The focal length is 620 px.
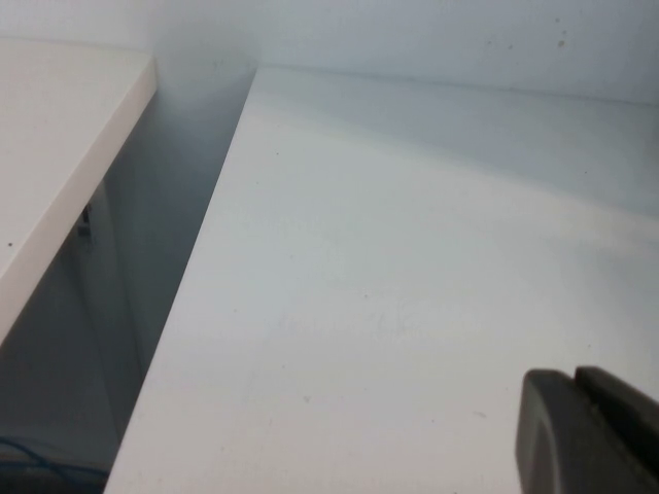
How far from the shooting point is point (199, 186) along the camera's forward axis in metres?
0.661

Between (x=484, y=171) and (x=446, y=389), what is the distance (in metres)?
0.216

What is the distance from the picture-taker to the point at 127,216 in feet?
2.264

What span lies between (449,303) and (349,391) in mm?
89

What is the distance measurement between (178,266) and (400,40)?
363 millimetres

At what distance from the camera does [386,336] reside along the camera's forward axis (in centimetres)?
33.1

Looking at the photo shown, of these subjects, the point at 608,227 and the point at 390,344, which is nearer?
the point at 390,344

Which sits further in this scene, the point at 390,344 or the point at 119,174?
the point at 119,174

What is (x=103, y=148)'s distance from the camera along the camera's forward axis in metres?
0.461

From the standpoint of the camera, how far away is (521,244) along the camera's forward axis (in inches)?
15.90

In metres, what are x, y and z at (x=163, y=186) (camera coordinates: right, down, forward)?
(-0.172, -0.073, 0.662)

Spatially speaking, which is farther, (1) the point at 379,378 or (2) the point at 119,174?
(2) the point at 119,174

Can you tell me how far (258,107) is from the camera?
51.4cm

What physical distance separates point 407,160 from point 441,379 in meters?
0.209

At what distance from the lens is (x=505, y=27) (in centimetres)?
54.3

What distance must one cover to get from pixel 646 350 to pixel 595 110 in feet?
0.977

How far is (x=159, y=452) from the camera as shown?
0.267 metres

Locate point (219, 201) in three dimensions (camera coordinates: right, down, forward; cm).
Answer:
(-7.0, -3.6, 40.9)

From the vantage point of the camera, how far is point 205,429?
278mm

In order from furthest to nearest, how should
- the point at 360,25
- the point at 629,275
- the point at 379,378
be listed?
the point at 360,25, the point at 629,275, the point at 379,378

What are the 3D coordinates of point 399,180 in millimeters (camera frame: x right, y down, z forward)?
(53, -54, 448)

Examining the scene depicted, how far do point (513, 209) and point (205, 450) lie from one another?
0.271m

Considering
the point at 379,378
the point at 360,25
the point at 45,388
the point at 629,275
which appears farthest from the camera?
the point at 45,388
